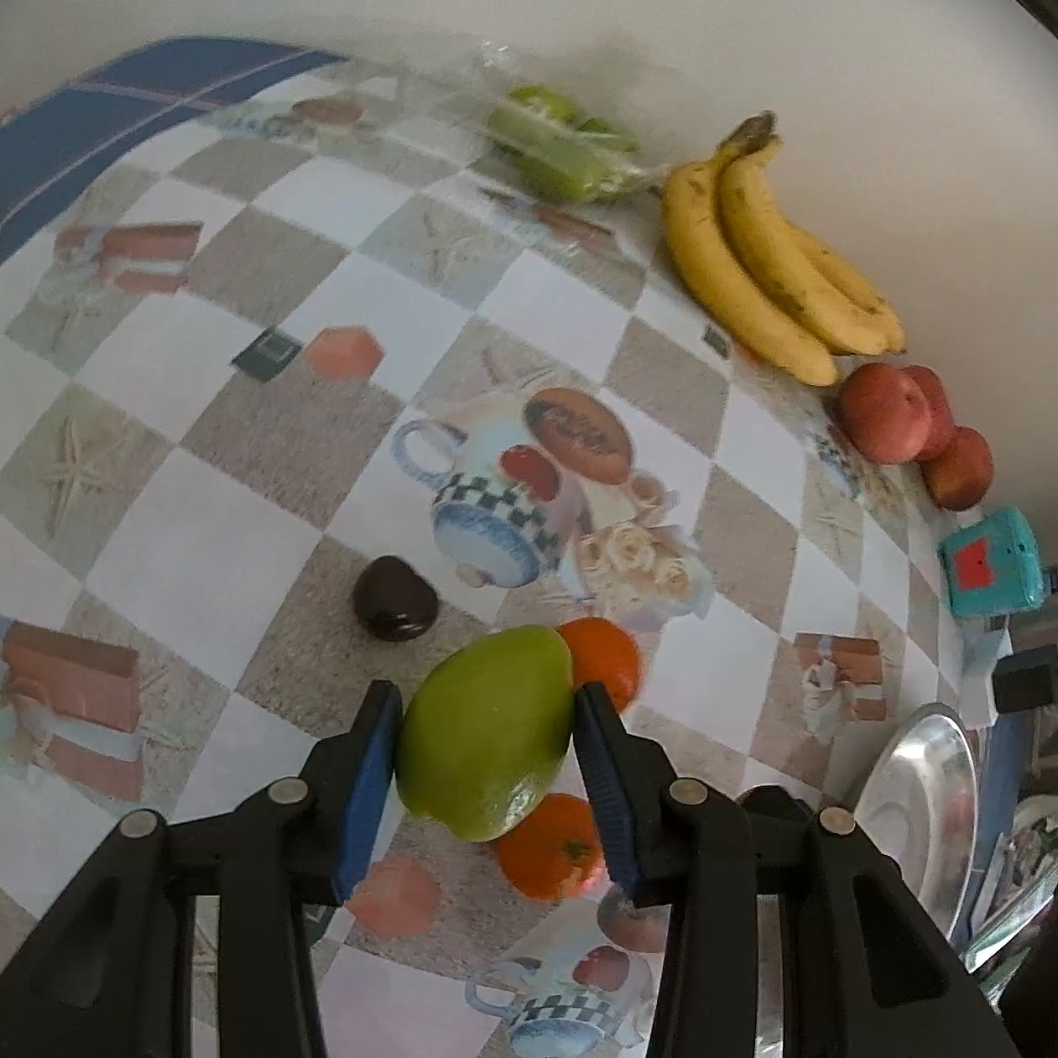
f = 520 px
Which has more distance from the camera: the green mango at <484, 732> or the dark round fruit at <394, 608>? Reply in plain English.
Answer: Of the pair the dark round fruit at <394, 608> and the green mango at <484, 732>, the one farther out is the dark round fruit.
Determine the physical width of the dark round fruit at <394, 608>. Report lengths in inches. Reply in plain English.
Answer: A gripper closing on the dark round fruit at <394, 608> needs an opening of about 1.1 inches.
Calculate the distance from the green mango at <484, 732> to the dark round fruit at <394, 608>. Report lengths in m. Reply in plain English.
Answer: Measured point to point, the green mango at <484, 732> and the dark round fruit at <394, 608> are 0.058 metres apart.
